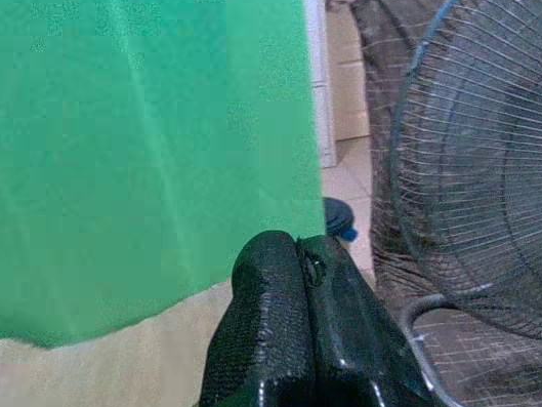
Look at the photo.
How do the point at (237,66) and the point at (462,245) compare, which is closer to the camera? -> The point at (237,66)
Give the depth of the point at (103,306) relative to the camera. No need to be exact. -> 11 in
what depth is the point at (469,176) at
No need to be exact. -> 16 in
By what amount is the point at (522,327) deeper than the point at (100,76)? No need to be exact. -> 10 in
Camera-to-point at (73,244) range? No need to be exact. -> 10 in
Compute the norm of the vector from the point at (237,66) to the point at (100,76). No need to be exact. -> 3 in
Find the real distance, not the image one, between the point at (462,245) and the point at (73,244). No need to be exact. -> 14 in
